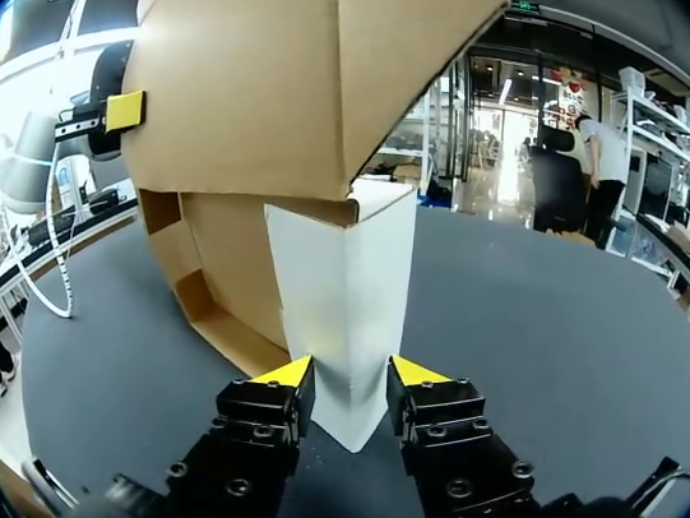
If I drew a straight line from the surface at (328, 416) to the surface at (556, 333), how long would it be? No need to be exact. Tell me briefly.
Approximately 22 cm.

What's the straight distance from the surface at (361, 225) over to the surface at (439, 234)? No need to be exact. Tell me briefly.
Just about 36 cm.

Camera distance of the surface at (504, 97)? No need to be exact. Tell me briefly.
Close to 334 cm.

